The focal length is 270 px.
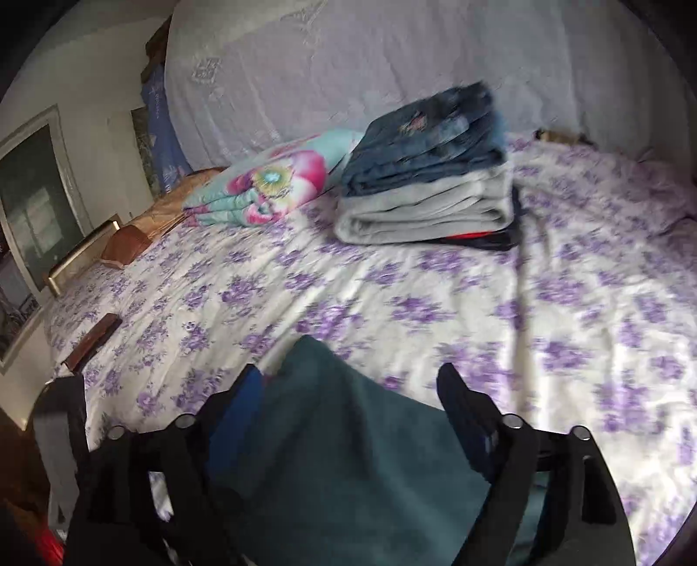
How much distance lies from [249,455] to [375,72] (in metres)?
0.847

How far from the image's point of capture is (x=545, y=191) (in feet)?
1.299

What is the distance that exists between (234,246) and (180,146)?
1.099 metres

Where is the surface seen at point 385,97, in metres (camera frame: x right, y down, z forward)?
(0.097, -0.558, 0.597)

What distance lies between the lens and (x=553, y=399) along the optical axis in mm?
158

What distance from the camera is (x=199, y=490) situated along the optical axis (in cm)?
4.5

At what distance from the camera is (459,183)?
28.1 cm

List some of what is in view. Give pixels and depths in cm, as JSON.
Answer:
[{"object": "pants", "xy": [339, 457], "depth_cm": 16.0}]

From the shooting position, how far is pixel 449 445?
0.150 metres

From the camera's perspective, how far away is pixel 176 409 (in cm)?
22.4

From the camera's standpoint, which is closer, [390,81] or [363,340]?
[363,340]

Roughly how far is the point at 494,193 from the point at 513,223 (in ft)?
0.298

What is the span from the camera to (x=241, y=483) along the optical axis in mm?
146

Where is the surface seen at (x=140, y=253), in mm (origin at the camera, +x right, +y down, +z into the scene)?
(-599, -124, 588)

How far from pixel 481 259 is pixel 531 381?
18.3cm

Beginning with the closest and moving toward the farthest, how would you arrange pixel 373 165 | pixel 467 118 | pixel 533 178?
1. pixel 467 118
2. pixel 373 165
3. pixel 533 178

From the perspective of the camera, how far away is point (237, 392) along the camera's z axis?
9.2cm

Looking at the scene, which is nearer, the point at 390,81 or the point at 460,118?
the point at 460,118
